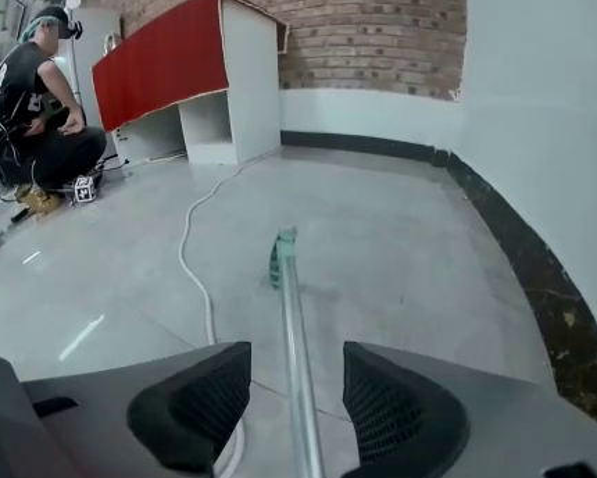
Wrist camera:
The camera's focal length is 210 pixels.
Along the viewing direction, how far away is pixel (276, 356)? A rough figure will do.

The estimated depth of pixel (276, 356) from the camera is 10 in.

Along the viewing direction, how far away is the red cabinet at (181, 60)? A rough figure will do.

The estimated depth of the red cabinet at (181, 60) from the camera is 26 in.

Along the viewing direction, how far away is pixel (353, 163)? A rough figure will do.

The estimated depth of pixel (353, 163) from the camera is 37 in.

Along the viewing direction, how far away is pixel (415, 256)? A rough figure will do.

The estimated depth of pixel (415, 256) from the camera is 15 in.

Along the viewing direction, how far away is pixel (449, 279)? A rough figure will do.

The estimated depth of pixel (449, 279) from the camera is 13 in.

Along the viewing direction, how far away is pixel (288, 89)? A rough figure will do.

The estimated depth of pixel (288, 89) from the camera is 44 in.

